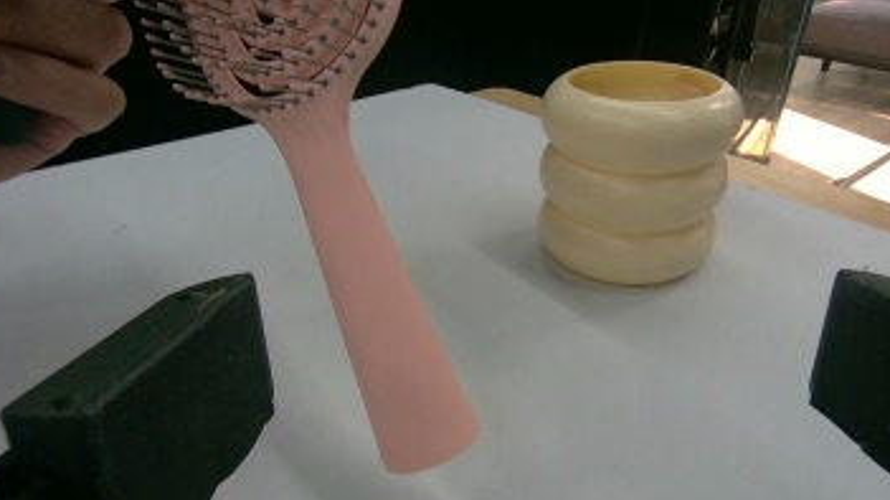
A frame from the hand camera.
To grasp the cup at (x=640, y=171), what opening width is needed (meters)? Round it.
0.10 m
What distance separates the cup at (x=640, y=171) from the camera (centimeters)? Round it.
26 cm
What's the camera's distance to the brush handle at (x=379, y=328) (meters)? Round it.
0.16 m
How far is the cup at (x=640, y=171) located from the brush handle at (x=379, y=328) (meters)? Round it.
0.16 m
